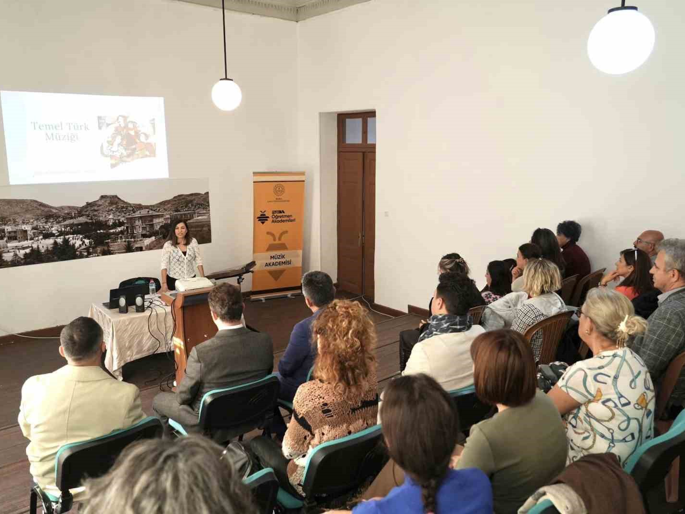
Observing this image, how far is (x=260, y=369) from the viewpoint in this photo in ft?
10.0

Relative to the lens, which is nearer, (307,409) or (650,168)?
(307,409)

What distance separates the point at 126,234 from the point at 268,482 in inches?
215

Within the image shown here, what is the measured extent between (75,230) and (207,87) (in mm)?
2474

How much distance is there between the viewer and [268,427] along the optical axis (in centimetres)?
318

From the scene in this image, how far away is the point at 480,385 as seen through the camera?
6.37 ft

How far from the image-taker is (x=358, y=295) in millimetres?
7961

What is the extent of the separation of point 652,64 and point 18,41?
20.0 ft

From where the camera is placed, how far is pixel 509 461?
184cm

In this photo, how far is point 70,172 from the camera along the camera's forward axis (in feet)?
20.2

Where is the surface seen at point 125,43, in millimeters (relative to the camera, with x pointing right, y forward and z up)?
(-2557, 6370, 2518)

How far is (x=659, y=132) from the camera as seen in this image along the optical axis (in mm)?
4435

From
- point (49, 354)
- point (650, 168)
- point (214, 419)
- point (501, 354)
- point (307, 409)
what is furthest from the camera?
point (49, 354)

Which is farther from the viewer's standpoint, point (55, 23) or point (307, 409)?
point (55, 23)

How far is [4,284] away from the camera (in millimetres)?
5905

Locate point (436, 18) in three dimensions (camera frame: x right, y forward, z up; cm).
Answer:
(104, 595, 263)

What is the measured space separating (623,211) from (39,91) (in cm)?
602

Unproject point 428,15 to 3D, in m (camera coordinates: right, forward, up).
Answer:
(0.96, 6.03, 2.69)

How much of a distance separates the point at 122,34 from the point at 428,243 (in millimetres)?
4361

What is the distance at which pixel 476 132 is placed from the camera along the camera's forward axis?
575cm

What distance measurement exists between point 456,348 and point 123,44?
5.63m

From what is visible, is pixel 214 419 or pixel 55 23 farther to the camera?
pixel 55 23

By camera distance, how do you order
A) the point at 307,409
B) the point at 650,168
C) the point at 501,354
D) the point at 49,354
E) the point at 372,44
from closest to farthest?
1. the point at 501,354
2. the point at 307,409
3. the point at 650,168
4. the point at 49,354
5. the point at 372,44
